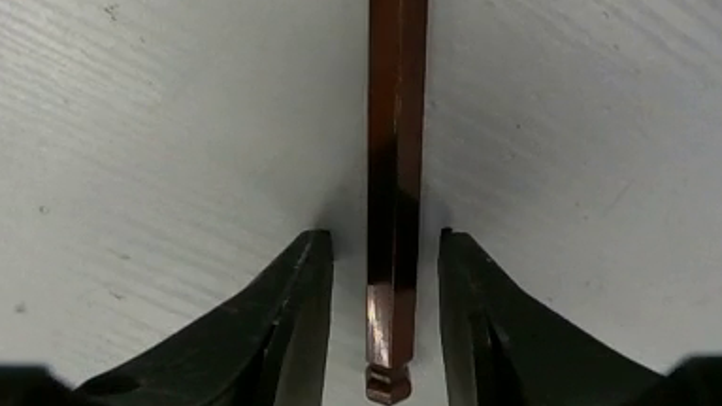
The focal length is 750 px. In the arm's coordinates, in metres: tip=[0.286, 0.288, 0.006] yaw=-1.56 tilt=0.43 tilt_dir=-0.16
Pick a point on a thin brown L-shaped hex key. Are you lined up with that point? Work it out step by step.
Thin brown L-shaped hex key: at (398, 225)
Going straight down, the gripper lands at: (381, 246)
Gap right in the picture ≈ 0.004 m
Gap up in the picture ≈ 0.005 m
Picture right, in the arm's axes = (cos(yaw), sin(yaw)) = (cos(-1.56), sin(-1.56)) = (0.011, -1.000)
Picture up, in the arm's axes = (-sin(yaw), cos(yaw)) = (1.000, 0.011)
Move = gap right × picture right + gap up × picture up = 0.004 × (0.011, -1.000) + 0.005 × (1.000, 0.011) = (0.005, -0.004) m
Goal = tip + move = (0.286, 0.288) + (0.005, -0.004) = (0.291, 0.284) m
Distance to move = √(0.005² + (-0.004)²) = 0.006 m
Lined up (within 0.02 m)? 0.006 < 0.02, so yes
